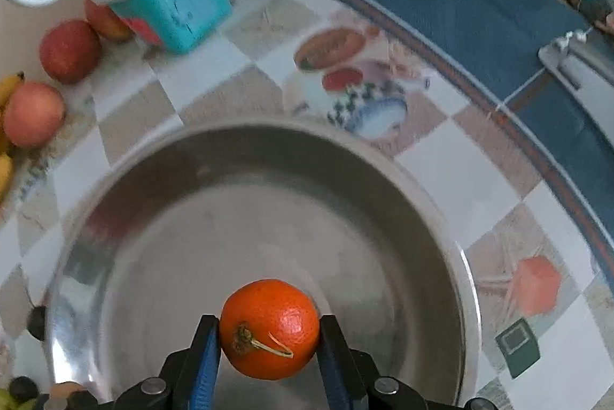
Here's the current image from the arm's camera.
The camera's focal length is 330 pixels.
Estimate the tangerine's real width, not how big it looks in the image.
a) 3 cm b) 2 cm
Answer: a)
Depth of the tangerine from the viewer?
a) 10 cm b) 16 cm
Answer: a)
